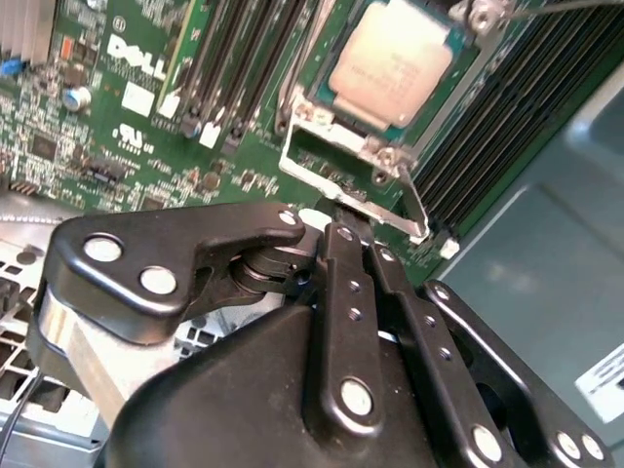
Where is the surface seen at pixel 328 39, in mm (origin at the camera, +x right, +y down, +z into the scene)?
(7, -83, 165)

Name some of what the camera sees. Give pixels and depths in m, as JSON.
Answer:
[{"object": "thin metal locking lever", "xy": [413, 199], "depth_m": 0.190}, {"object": "silvery cpu cover", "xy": [363, 145], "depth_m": 0.186}]

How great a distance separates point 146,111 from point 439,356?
168 millimetres

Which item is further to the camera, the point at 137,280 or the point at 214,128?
the point at 214,128

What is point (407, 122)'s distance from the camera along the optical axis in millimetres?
177

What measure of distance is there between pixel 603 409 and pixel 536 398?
55 millimetres

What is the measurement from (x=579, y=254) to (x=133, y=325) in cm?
16.4

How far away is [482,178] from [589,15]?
0.079 metres

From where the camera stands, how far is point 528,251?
177 mm

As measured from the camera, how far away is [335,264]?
99 millimetres

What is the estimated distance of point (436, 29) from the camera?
15.8 centimetres

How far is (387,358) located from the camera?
0.087m

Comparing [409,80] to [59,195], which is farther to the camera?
[59,195]

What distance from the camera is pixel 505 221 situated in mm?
199

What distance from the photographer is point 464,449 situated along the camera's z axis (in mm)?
63

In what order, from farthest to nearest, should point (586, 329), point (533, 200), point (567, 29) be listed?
1. point (533, 200)
2. point (567, 29)
3. point (586, 329)

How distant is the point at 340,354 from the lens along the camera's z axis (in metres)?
0.069

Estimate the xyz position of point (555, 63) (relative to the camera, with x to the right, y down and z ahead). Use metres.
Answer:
(0.109, -0.075, 0.170)
